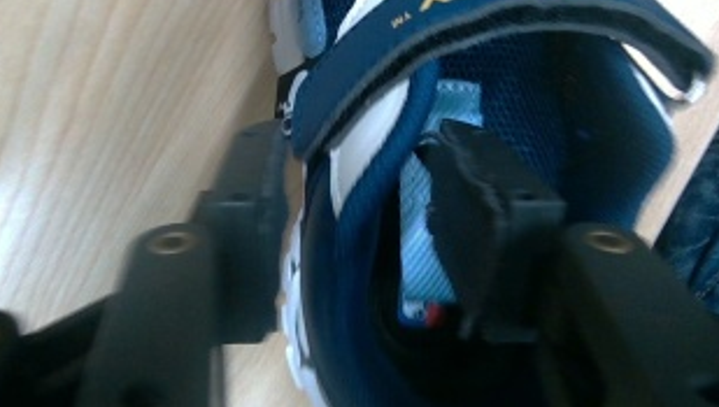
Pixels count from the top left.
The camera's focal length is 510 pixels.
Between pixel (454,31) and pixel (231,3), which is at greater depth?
Pixel (231,3).
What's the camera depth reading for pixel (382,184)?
10.3 centimetres.
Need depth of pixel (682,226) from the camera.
29.4 centimetres.
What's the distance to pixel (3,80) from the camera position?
16.5 centimetres.
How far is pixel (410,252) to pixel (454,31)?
6.1 centimetres.
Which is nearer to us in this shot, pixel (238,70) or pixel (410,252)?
Pixel (410,252).
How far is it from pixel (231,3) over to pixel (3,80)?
8.4 centimetres.
